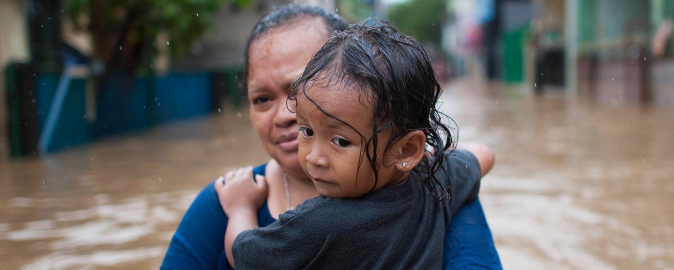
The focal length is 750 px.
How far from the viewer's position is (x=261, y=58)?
68.0 inches

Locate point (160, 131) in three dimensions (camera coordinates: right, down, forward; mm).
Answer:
(-2599, -42, 11532)

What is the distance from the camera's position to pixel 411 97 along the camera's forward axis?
1384 mm

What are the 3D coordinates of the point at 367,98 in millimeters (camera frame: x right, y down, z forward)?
(56, -65, 1355)

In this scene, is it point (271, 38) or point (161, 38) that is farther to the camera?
point (161, 38)

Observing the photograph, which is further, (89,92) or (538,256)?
(89,92)

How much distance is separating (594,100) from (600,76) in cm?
113

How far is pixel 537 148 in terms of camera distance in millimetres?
8390

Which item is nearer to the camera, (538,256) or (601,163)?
(538,256)

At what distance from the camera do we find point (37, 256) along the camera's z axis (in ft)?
13.4

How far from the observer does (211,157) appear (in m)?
8.13

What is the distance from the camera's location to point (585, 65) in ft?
66.5

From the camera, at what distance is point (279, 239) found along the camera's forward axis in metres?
1.44

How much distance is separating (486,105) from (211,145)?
9498mm

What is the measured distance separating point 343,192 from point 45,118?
774 centimetres

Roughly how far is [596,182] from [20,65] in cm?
569

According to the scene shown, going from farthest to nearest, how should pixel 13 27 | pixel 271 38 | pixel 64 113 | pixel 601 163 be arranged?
pixel 13 27, pixel 64 113, pixel 601 163, pixel 271 38

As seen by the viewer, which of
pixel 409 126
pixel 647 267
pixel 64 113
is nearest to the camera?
pixel 409 126

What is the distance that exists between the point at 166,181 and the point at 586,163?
12.6ft

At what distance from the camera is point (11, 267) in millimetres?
3887

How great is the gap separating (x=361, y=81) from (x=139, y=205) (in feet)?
14.2

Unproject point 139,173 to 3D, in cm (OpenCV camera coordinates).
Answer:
(-177, 35, 702)

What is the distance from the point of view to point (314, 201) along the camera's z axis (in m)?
1.45
